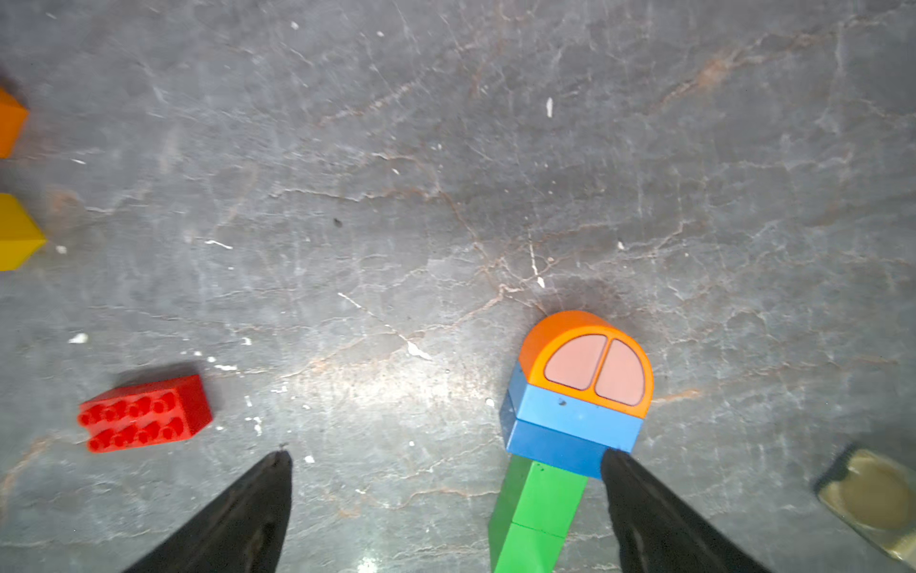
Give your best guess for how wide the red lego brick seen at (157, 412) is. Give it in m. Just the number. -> 0.034
